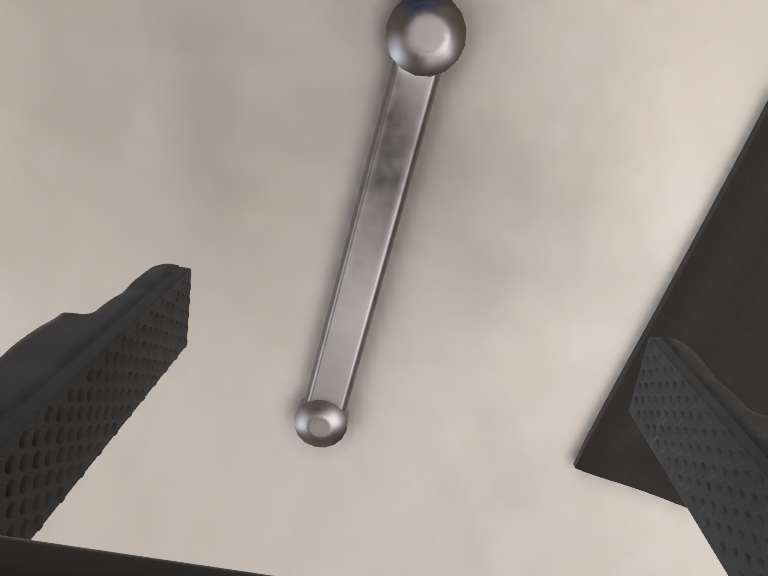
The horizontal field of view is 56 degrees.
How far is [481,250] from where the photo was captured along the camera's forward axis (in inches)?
11.08

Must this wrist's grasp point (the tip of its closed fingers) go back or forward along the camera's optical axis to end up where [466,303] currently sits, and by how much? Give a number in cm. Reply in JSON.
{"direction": "forward", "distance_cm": 8.1}

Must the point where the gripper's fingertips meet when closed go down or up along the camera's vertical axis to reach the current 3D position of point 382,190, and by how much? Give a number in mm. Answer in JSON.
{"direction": "up", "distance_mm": 51}

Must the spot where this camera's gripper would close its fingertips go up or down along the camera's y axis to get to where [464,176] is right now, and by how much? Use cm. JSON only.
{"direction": "up", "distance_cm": 5.7}

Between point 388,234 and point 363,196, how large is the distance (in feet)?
0.056

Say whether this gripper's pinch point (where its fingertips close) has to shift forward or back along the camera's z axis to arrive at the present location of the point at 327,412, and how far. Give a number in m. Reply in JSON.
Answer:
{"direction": "forward", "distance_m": 0.086}

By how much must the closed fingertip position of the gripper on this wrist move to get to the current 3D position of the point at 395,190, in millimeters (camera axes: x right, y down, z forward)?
(-4, -51, 60)

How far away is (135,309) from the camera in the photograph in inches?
6.63

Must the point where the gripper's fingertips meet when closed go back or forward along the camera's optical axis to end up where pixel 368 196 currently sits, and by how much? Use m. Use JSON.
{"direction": "forward", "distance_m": 0.061}

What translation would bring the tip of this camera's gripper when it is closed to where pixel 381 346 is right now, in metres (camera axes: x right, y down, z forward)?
(-0.010, 0.009, 0.088)

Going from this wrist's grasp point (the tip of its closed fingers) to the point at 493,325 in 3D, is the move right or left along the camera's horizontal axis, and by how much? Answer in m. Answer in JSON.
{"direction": "right", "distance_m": 0.035}

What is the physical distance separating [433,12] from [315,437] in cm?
16.8

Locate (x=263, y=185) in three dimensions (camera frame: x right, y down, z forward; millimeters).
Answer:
(-46, -39, 277)

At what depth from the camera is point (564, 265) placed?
28.2 centimetres

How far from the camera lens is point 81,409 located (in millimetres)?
138

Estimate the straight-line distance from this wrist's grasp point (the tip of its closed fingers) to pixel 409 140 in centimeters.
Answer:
8.7

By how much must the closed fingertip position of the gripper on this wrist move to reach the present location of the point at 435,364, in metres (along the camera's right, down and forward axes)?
(0.012, 0.016, 0.089)

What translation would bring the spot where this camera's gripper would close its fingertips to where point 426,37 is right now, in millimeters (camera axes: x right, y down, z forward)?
(6, -100, 40)

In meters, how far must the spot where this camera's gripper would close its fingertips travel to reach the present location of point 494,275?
0.086
